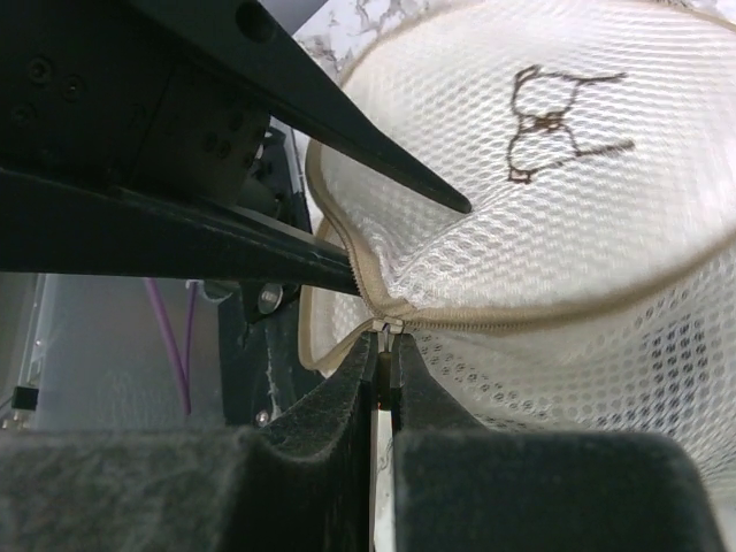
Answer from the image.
Give me the depth of the surface at (x=296, y=127). I need it in inches. 5.4 in
From where the camera sits, does the surface at (x=649, y=284) lie nearer than the surface at (x=476, y=395)? yes
How far apart, point to point, are the surface at (x=568, y=84) and the surface at (x=649, y=284), in inches? 2.9 in
Find the depth of the surface at (x=568, y=84). I need it in inches. 6.2 in
Tell me how far into the scene the surface at (x=574, y=499) sits, measured from the camera. I need it in inches. 1.2 in
How far is the surface at (x=296, y=127) to the surface at (x=476, y=395), in inches? 3.8 in
So how far away from us is the surface at (x=439, y=307) in this picture, in inches? 5.4 in
i need the depth for the surface at (x=705, y=367)
I need it in inches. 5.8 in
